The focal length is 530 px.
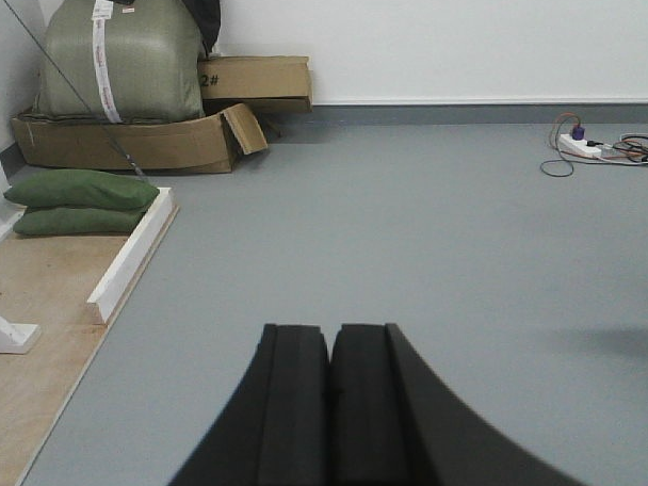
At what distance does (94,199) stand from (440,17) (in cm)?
169.3

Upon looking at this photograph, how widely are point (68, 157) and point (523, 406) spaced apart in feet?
6.526

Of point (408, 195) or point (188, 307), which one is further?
point (408, 195)

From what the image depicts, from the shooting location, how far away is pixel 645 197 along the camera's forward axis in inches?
78.73

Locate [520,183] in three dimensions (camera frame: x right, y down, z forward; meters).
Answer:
(0.792, -0.239, 2.121)

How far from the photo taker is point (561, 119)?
2628 mm

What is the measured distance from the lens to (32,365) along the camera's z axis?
1350 mm

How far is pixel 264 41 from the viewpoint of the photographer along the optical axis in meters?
2.504

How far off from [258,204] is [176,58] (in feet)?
2.207

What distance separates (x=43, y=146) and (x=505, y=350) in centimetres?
196.6

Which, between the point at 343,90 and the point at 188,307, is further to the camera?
the point at 343,90

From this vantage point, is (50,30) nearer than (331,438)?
No

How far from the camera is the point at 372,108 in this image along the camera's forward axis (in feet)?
8.719

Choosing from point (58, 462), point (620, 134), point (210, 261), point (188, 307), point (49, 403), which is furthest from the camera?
point (620, 134)

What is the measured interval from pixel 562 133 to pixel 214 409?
209.0 centimetres

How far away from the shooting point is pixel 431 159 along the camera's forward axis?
2333 millimetres

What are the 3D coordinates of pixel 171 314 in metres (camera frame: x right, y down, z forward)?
(-0.431, 0.202, 1.511)

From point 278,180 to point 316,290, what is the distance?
0.761 metres

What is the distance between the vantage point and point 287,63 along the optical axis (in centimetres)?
232.1

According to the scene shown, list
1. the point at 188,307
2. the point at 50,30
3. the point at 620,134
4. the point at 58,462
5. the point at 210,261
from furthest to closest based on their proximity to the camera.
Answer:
1. the point at 620,134
2. the point at 50,30
3. the point at 210,261
4. the point at 188,307
5. the point at 58,462

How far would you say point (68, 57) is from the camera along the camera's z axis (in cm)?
203.2

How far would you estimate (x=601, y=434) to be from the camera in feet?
3.769

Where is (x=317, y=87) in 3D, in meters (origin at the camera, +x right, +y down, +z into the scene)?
(-0.034, -0.780, 2.628)
